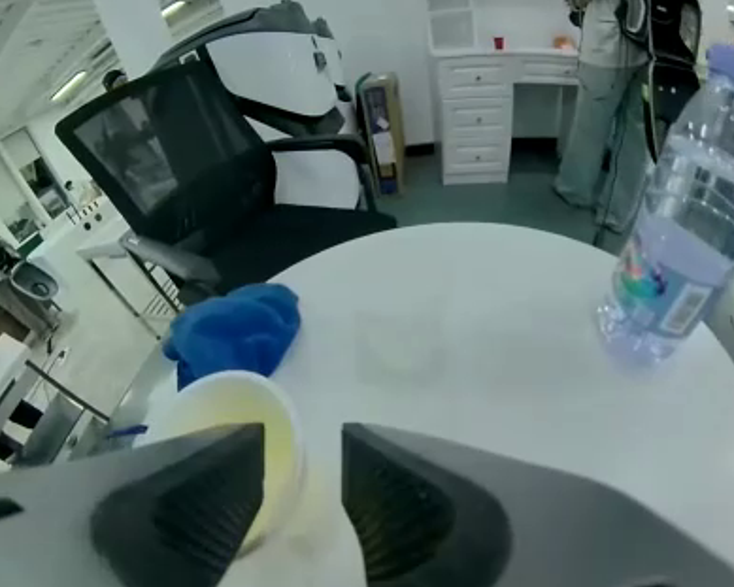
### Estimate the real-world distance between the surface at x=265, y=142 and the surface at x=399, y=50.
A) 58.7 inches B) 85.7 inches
A

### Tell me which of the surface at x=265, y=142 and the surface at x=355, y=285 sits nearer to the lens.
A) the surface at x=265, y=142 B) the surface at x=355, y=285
B

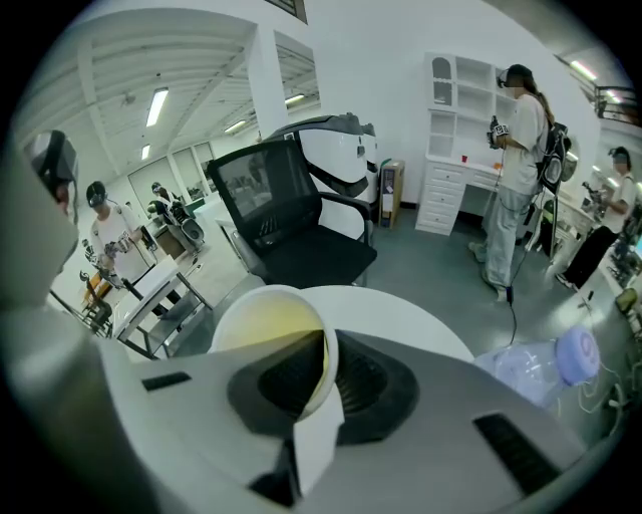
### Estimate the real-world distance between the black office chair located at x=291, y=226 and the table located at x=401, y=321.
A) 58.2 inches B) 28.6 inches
B

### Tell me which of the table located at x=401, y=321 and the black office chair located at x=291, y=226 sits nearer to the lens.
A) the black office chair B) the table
B

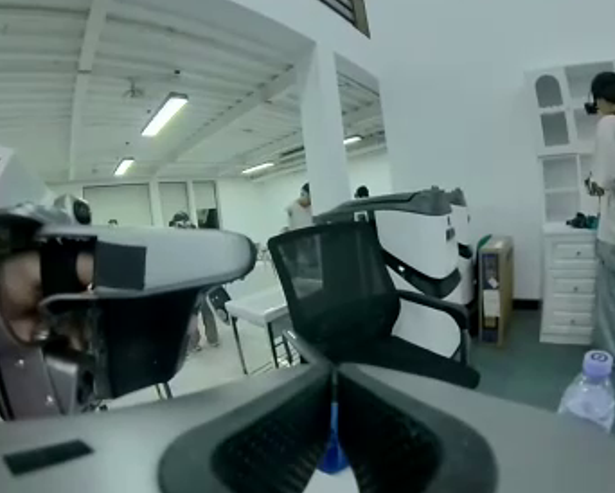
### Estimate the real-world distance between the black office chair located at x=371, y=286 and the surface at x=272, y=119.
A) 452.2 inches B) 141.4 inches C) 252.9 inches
B

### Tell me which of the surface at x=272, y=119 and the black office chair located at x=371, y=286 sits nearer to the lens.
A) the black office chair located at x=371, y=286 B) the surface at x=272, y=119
A

